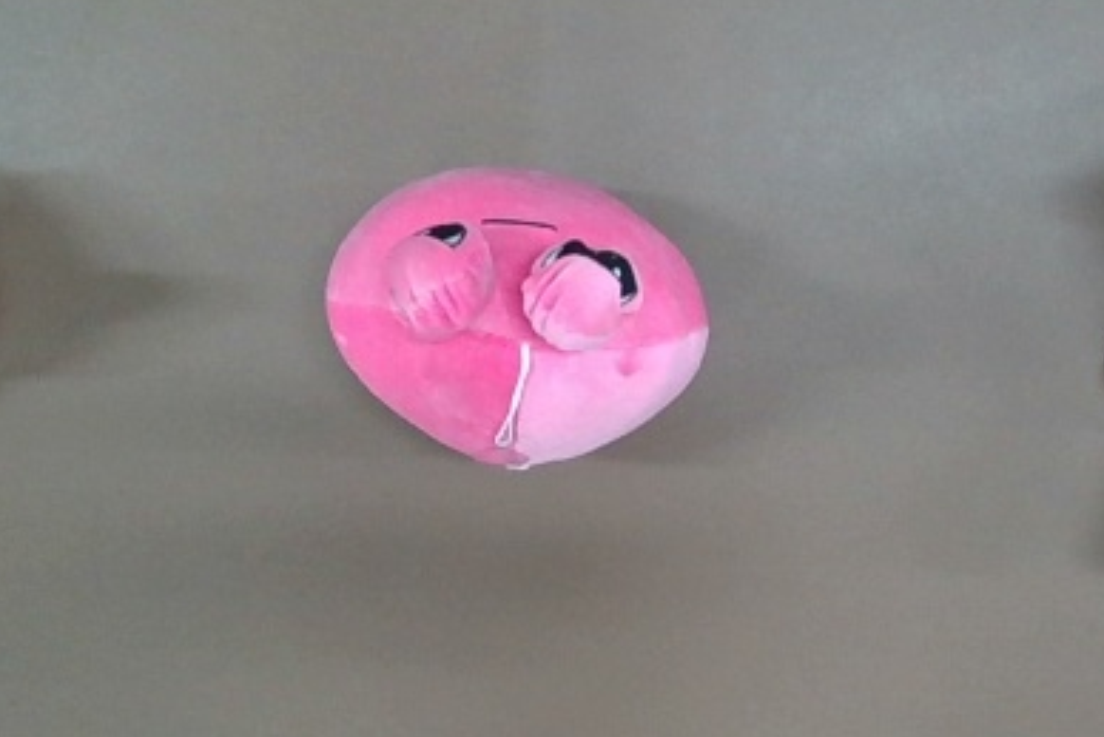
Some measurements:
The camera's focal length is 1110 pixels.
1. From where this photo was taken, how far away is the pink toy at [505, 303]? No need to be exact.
0.49 m.
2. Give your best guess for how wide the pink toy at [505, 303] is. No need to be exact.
0.17 m.
